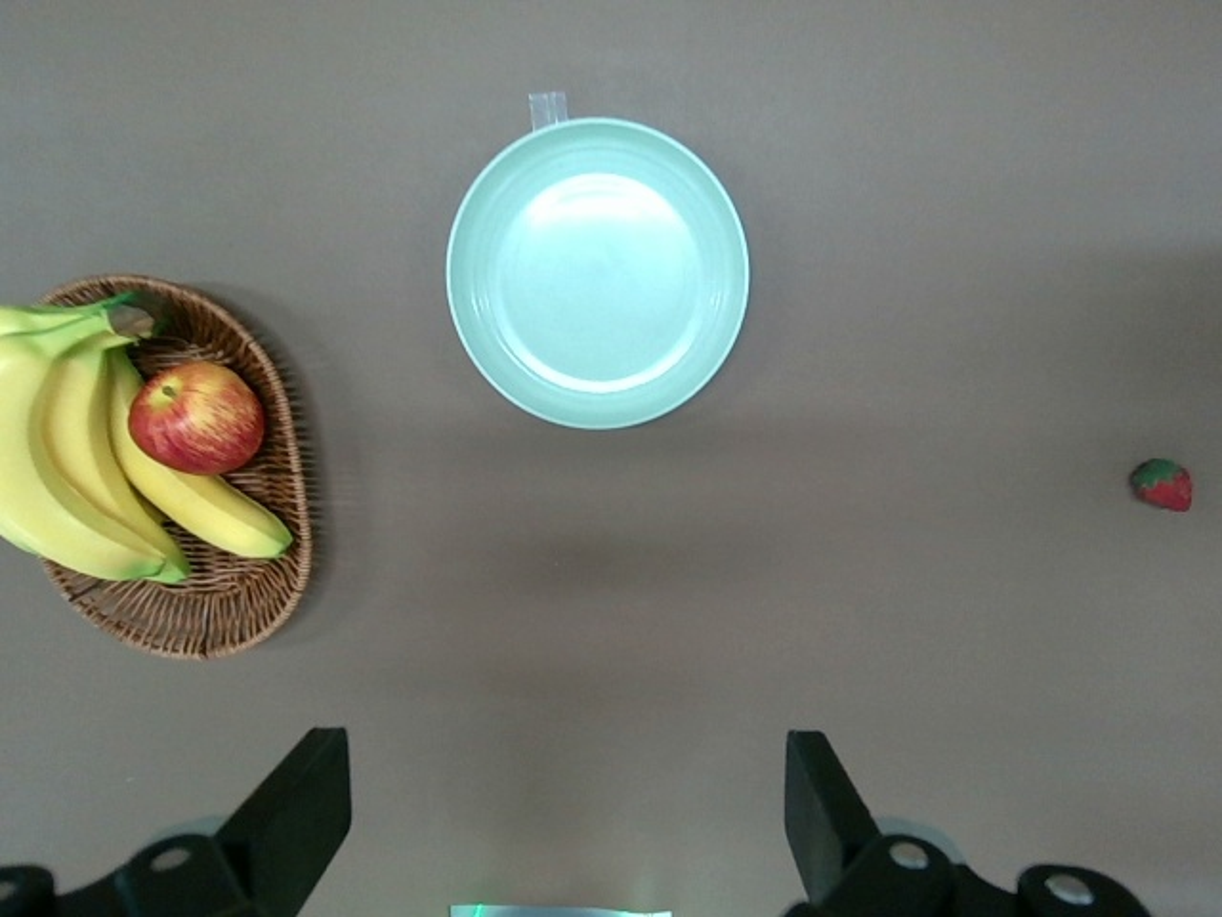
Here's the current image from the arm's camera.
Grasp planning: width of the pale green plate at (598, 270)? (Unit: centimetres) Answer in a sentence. To fit around the pale green plate at (598, 270), the fingers should spread 20.0 centimetres.
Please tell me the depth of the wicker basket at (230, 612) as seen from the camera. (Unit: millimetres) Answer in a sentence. Seen from the camera, the wicker basket at (230, 612) lies at a depth of 559 millimetres.
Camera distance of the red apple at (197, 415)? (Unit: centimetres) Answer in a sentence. Measured from the camera, the red apple at (197, 415) is 46.7 centimetres away.
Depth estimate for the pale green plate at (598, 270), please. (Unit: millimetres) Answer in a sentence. The depth of the pale green plate at (598, 270) is 499 millimetres.
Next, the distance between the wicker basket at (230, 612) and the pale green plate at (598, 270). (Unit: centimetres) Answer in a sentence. The direct distance between the wicker basket at (230, 612) and the pale green plate at (598, 270) works out to 37.7 centimetres.
